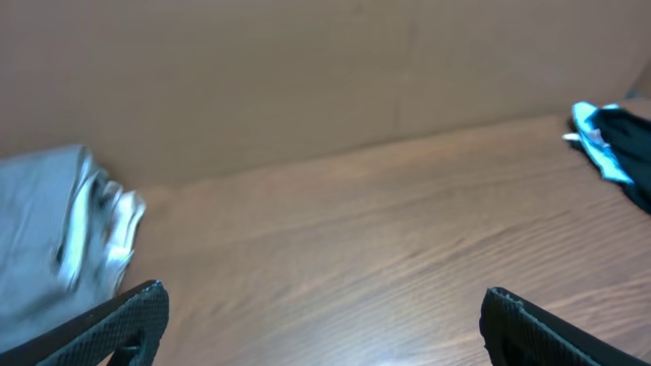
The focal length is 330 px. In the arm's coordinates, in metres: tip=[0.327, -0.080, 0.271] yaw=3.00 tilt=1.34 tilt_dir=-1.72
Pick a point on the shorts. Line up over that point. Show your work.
Shorts: at (41, 234)
Where the gripper would land: below the picture
Gap right in the picture ~ -0.281 m
Gap up in the picture ~ 0.167 m
Picture right, in the arm's axes = (cos(yaw), sin(yaw)) = (cos(3.00), sin(3.00)) = (-0.990, 0.141)
Picture up, in the arm's axes = (-sin(yaw), cos(yaw)) = (-0.141, -0.990)
Move = gap right * picture right + gap up * picture up = -0.281 * (-0.990, 0.141) + 0.167 * (-0.141, -0.990) = (0.255, -0.205) m
Goal = tip + move = (0.327, -0.080) + (0.255, -0.205) = (0.582, -0.285) m
Distance to move = sqrt(0.255**2 + (-0.205)**2) = 0.327 m
Already lined up (within 0.02 m)? 0.327 >= 0.02, so no
